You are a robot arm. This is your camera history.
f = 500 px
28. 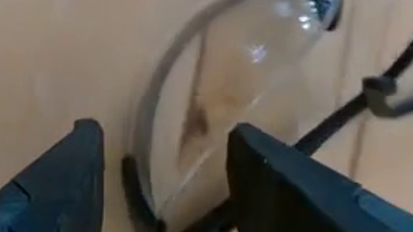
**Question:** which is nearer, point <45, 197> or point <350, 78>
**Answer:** point <45, 197>

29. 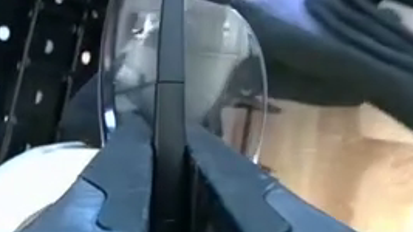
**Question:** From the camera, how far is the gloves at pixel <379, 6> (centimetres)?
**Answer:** 18.6 centimetres

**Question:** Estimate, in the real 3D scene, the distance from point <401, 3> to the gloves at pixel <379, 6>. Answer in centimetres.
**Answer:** 1.0 centimetres

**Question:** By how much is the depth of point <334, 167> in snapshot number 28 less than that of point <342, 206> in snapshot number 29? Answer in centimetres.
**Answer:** 7.3 centimetres

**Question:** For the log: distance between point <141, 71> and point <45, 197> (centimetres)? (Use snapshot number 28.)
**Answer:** 7.3 centimetres

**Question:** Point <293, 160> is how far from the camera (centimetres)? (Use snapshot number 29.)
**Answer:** 25.1 centimetres

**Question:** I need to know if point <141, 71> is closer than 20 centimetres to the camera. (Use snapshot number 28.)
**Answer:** yes

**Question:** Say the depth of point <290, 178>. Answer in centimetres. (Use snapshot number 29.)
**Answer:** 25.1 centimetres

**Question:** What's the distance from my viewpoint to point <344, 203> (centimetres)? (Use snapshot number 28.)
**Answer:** 7.5 centimetres

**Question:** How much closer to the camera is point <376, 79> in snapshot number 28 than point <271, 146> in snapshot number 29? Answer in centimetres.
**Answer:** 9.4 centimetres

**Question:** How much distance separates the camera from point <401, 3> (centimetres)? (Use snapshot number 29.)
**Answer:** 19.1 centimetres

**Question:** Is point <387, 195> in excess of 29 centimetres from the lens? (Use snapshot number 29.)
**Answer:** no

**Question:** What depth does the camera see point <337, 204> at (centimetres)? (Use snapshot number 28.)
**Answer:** 7.4 centimetres

